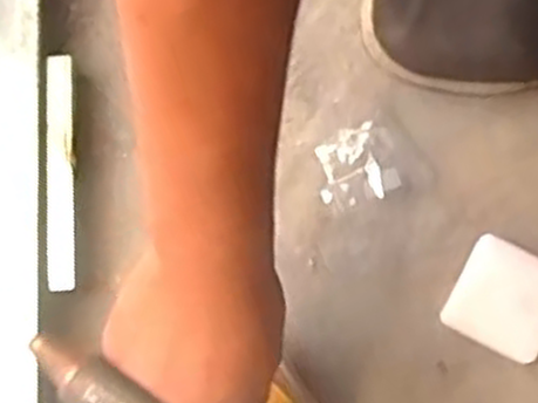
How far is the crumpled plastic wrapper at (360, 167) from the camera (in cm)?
59.1
